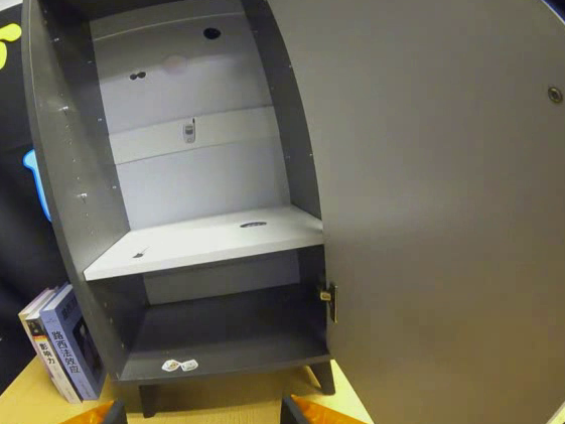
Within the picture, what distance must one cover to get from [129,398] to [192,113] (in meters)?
0.633

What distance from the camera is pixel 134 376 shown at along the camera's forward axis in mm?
385

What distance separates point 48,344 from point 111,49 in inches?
26.03

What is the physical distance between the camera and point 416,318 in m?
0.246

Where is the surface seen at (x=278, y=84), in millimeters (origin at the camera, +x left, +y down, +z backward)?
(-6, -253, -528)

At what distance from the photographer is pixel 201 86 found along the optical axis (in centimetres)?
56.9

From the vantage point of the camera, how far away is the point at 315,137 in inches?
15.16

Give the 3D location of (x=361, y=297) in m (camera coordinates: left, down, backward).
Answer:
(-0.091, 0.102, -0.341)

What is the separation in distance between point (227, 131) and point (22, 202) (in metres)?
0.571

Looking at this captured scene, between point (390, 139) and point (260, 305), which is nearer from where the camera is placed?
point (390, 139)

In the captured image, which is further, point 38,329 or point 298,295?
point 298,295

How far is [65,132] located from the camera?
14.16 inches

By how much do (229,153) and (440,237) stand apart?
0.450 m

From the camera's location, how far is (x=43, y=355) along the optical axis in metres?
0.381

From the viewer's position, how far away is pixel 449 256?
8.15 inches

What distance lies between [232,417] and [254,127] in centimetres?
58.7

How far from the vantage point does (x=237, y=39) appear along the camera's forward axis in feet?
1.900

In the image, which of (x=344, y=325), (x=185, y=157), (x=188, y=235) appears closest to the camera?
(x=344, y=325)

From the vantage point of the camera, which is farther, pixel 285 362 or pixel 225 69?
pixel 225 69

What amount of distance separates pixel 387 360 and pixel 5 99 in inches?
41.00

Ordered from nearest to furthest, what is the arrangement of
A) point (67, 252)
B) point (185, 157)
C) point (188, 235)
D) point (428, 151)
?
1. point (428, 151)
2. point (67, 252)
3. point (188, 235)
4. point (185, 157)

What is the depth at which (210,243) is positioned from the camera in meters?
0.409

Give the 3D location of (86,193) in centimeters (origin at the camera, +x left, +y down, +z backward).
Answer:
(27.2, -3.8, -39.5)
